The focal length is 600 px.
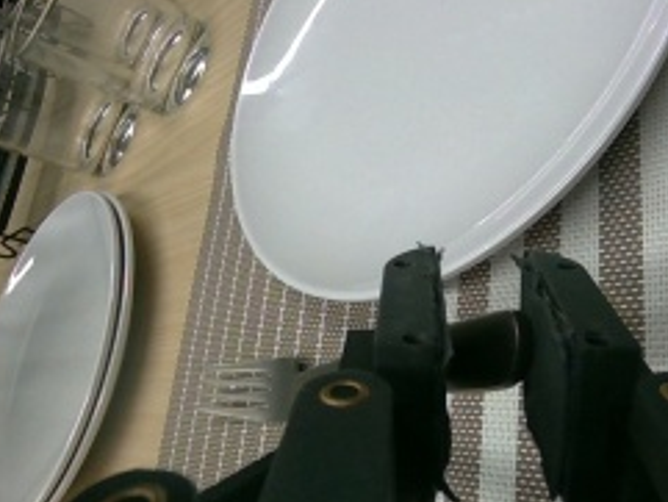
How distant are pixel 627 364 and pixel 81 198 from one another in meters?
0.382

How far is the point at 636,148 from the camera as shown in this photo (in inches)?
5.85

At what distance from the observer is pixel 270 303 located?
0.252 metres

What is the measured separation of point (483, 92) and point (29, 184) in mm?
501

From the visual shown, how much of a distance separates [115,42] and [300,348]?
21.5 centimetres

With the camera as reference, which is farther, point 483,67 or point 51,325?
point 51,325

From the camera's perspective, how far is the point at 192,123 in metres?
0.365

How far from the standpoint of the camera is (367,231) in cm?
20.8

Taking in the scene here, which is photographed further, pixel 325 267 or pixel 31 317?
pixel 31 317

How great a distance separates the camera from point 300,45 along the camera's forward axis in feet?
0.916

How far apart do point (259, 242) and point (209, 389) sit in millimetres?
72

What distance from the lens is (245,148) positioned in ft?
0.893

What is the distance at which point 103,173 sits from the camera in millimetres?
445

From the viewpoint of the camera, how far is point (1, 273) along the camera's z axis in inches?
22.54

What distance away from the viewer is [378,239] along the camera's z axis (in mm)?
201

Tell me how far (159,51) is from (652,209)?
11.75 inches

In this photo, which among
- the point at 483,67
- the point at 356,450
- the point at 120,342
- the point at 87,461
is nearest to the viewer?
the point at 356,450

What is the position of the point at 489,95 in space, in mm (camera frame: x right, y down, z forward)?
(49, -49, 185)

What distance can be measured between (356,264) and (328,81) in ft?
0.322

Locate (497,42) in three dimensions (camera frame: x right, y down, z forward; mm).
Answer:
(53, -68, 190)

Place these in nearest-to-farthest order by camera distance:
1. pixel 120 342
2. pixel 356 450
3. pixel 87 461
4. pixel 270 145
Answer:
1. pixel 356 450
2. pixel 270 145
3. pixel 120 342
4. pixel 87 461

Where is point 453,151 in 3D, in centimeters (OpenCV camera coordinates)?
(3.9, -3.2, 19.0)

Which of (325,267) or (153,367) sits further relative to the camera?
(153,367)
